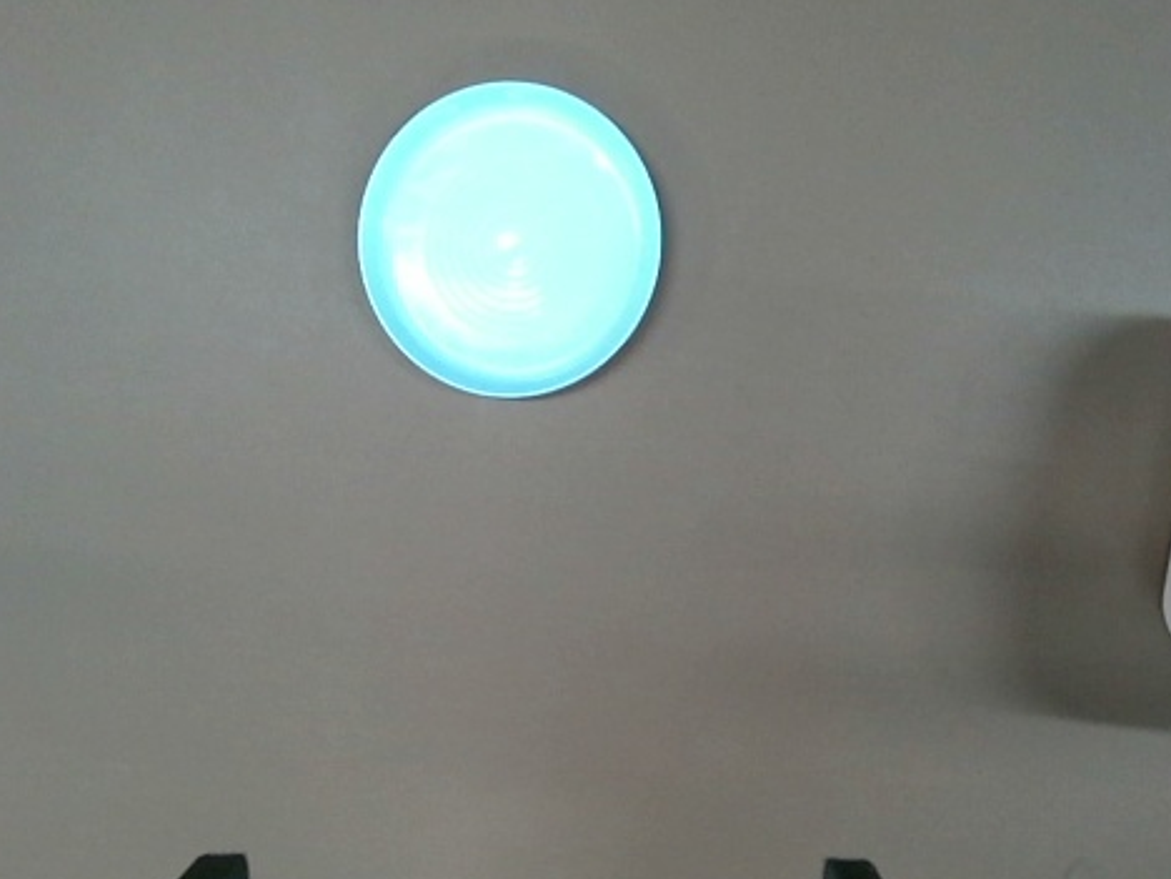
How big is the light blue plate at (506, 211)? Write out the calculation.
Real size ~ 18.5 cm
Edge pixels: (509, 83), (509, 396)
Size in pixels = 396 - 83 = 313 px
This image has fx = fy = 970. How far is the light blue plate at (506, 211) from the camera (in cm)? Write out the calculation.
Depth = focal length * real size / size in pixels = 970 * 18.5 / 313 = 57.3 cm
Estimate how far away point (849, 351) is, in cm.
60.2
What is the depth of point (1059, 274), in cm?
58.6
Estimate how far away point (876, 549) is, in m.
0.621
